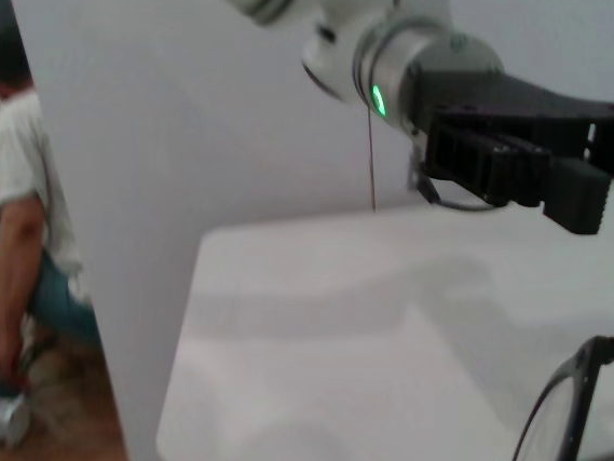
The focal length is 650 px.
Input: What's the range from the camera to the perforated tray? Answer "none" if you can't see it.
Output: none
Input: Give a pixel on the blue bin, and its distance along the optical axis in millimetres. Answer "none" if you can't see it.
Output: none
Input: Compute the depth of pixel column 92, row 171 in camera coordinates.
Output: approximately 739 mm
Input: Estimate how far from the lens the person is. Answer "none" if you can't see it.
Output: approximately 1340 mm
